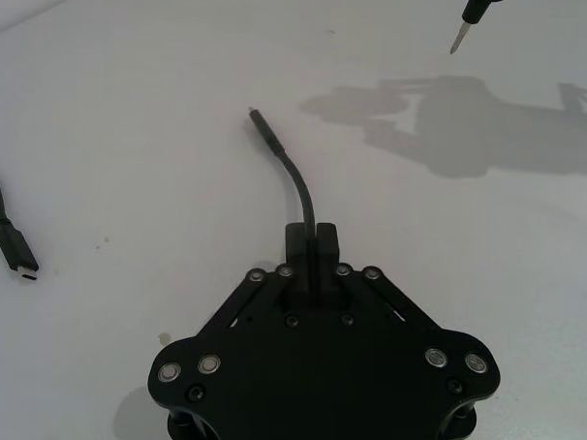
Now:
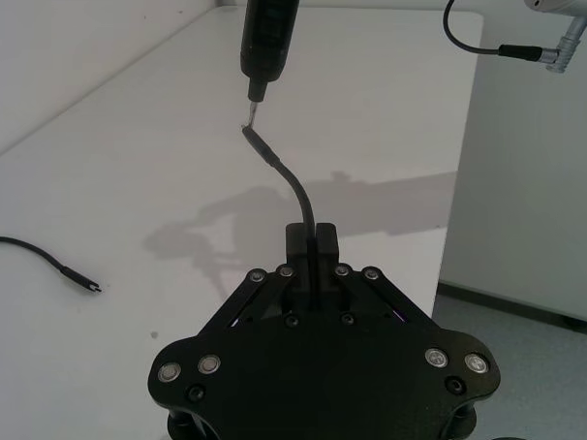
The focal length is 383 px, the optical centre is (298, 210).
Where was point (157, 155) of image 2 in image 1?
[212, 54]
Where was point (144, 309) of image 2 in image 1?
[168, 275]
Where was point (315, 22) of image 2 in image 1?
out of view
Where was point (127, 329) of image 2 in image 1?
[138, 303]
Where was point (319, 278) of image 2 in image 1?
on the gripper
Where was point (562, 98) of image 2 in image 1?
out of view
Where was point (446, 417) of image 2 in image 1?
on the gripper
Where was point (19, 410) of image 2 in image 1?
out of view
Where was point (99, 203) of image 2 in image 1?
[126, 105]
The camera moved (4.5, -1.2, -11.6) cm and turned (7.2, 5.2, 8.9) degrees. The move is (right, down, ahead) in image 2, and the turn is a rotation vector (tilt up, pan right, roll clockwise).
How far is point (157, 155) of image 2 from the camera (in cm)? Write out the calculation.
Same point in image 1: (212, 54)
Lens distortion: small
With the camera's turn undone = (212, 54) rotated by (-7.2, -5.2, -8.9) degrees = (160, 121)
Shift in y = 121 - 155 = -34 px
Pixels from centre = 121 - 210 = -89 px
Depth = (focal length * move down - pixels from centre * move ahead) / shift = (383 * (-1.2) - (-89) * (-11.6)) / (-34) = (-459.6 - 1032.4) / (-34) = -1492 / (-34) = 43.9 cm
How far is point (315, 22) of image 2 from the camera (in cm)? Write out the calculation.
Same point in image 1: out of view, so can't triangulate
Depth by eye ≈ 71.8 cm
